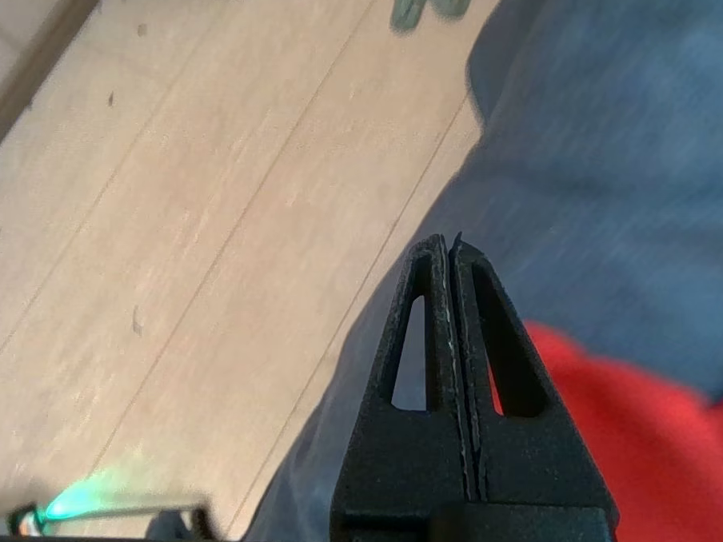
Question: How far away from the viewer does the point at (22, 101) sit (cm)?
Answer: 87.5 cm.

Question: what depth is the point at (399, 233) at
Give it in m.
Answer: 0.802 m.

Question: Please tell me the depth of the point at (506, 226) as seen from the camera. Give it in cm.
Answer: 16.9 cm.

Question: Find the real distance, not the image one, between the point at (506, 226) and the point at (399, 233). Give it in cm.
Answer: 63.5 cm.

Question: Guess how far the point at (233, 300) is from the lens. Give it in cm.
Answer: 79.1 cm.

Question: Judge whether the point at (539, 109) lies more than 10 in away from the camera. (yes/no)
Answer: No.

